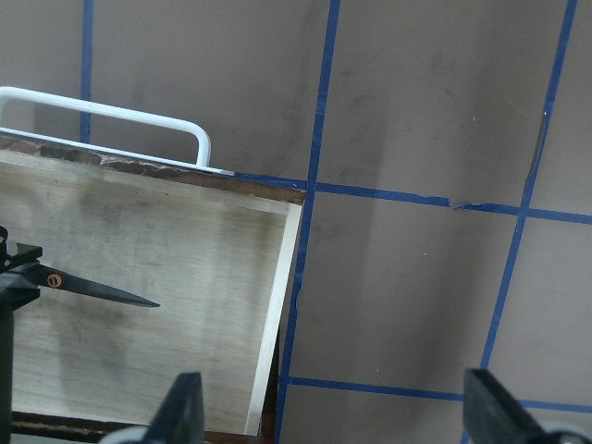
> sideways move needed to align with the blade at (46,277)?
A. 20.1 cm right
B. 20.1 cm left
B.
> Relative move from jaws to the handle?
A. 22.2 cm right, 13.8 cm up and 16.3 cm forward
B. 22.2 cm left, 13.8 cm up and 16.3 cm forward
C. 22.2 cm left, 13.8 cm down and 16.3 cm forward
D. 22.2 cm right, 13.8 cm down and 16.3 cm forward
B.
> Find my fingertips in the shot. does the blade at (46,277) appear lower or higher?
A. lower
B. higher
B.
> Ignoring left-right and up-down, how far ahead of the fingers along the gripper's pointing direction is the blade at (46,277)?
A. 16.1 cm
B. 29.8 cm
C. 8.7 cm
A.
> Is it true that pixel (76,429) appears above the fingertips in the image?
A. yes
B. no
B.
